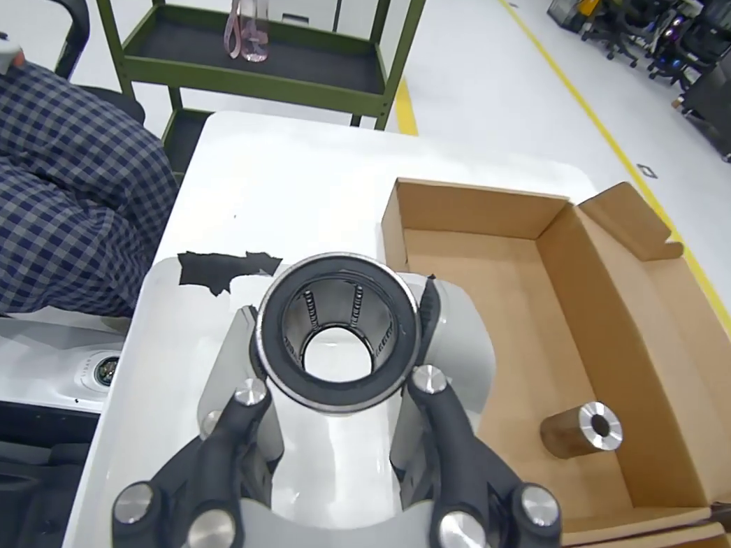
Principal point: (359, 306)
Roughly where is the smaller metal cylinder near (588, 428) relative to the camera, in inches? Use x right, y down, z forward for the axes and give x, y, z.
(7.4, 3.7, 10.1)

